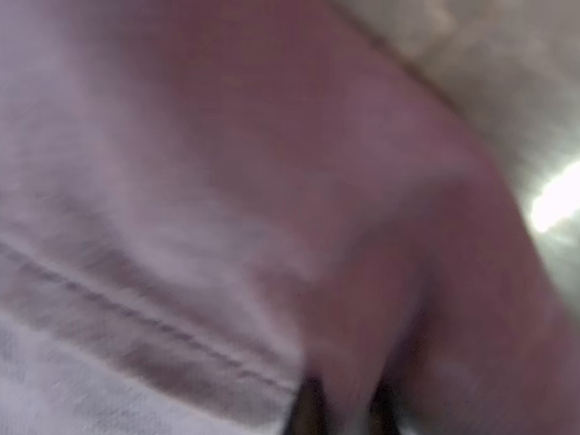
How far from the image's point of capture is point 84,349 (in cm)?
11.0

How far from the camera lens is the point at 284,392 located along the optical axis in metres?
0.101

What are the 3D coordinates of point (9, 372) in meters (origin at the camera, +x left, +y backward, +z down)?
(0.068, -0.119, 0.035)

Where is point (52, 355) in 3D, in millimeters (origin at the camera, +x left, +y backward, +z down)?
(56, -113, 30)

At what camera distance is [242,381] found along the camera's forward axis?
0.104 m

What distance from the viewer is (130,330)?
0.347 ft

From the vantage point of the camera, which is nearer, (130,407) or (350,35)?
(350,35)

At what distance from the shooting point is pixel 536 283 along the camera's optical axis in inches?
3.11

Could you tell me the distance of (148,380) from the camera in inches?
4.35

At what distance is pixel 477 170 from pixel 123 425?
0.103 meters

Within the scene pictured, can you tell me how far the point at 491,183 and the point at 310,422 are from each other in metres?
0.053

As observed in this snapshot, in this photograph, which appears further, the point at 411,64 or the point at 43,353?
the point at 43,353

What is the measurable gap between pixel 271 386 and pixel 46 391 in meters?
0.059

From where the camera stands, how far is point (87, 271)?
0.100 m

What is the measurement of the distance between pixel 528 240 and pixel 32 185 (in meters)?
0.098

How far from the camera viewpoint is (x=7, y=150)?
8.8 centimetres

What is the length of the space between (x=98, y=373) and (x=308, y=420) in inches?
2.24

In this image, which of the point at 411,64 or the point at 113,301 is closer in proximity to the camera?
the point at 411,64

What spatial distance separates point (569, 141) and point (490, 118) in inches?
0.55

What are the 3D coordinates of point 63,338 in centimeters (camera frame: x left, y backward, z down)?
(5.2, -10.9, 2.5)

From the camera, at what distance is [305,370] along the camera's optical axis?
0.095 meters
